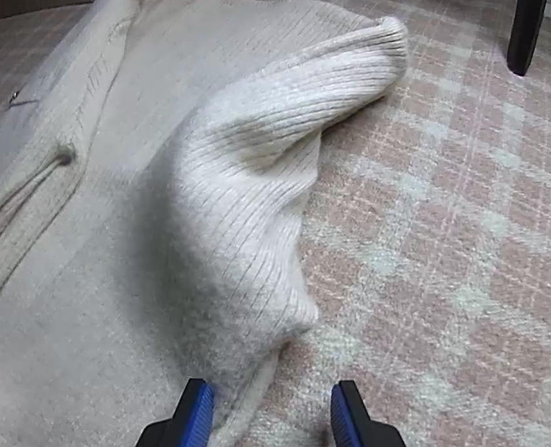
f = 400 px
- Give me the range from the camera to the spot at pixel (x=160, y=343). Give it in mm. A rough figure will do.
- It's 137 mm away.
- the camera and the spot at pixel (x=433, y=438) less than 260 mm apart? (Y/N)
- Y
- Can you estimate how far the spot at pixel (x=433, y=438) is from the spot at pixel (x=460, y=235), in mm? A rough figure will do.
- Straight line: 85 mm.
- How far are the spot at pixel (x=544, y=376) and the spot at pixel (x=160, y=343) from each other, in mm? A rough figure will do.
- It's about 152 mm.
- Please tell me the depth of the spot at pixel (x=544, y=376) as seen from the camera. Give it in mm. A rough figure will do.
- Close to 122 mm.
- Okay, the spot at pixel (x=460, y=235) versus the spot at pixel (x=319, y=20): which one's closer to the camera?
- The spot at pixel (x=460, y=235) is nearer.
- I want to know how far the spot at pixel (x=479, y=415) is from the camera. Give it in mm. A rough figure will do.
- That's 119 mm.
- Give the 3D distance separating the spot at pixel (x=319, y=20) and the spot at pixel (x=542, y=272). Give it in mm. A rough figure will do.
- The distance is about 203 mm.
